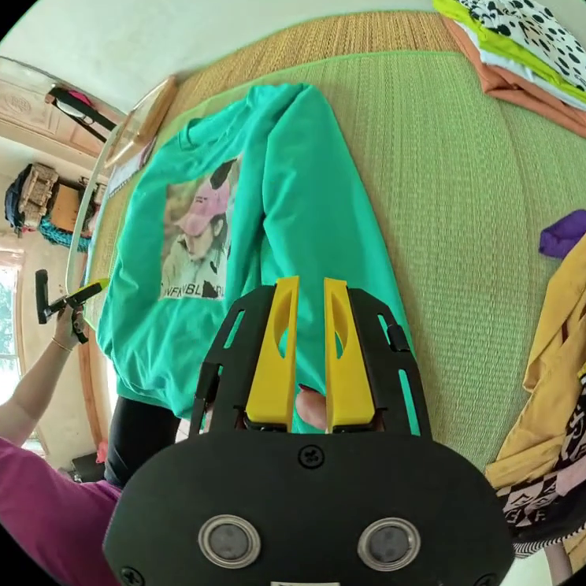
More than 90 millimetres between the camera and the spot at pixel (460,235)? Yes
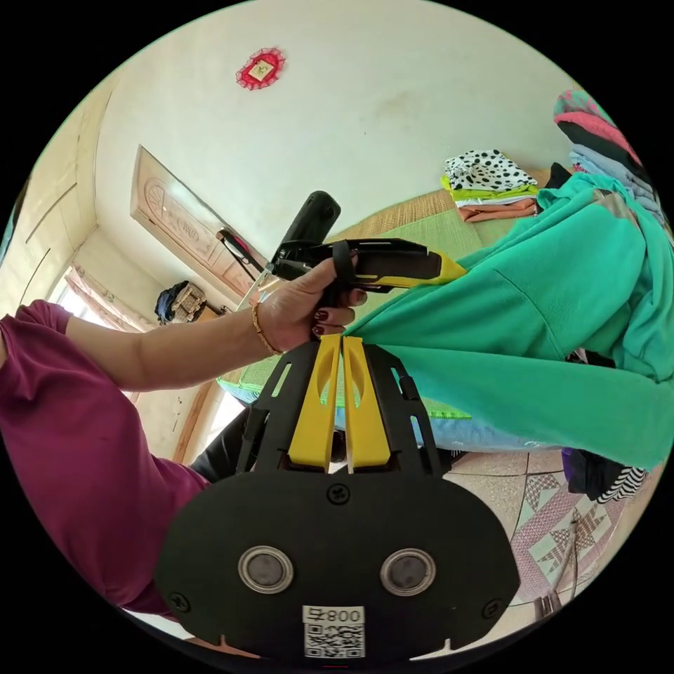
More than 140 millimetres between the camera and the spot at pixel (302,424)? No
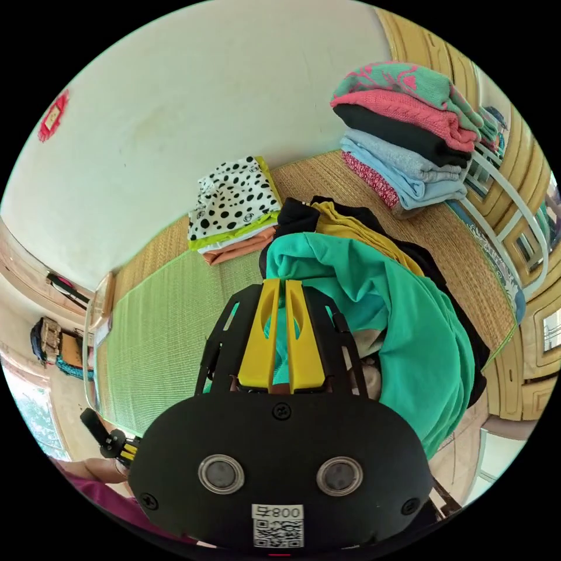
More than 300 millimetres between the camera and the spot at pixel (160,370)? Yes
